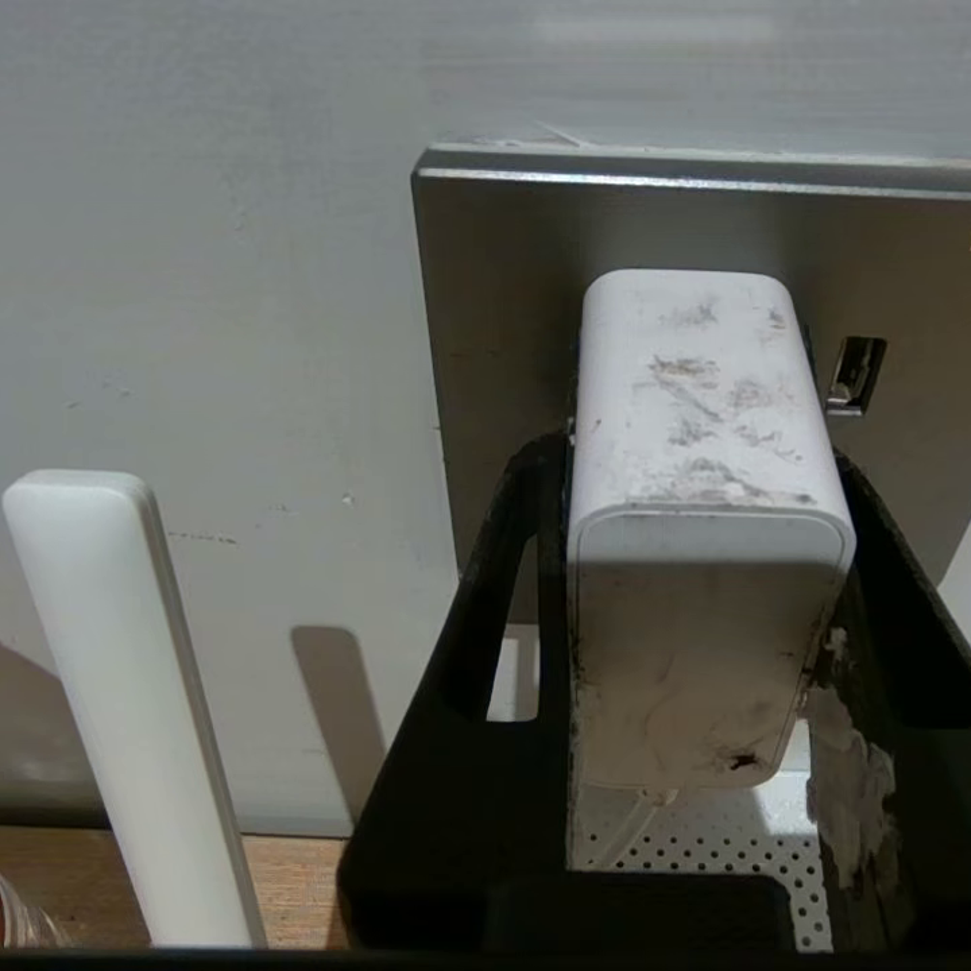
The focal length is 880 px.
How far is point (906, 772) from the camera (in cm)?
7.3
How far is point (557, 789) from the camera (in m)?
0.07
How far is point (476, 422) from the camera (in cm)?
12.8
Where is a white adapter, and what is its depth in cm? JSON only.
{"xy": [712, 527], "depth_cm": 8.9}
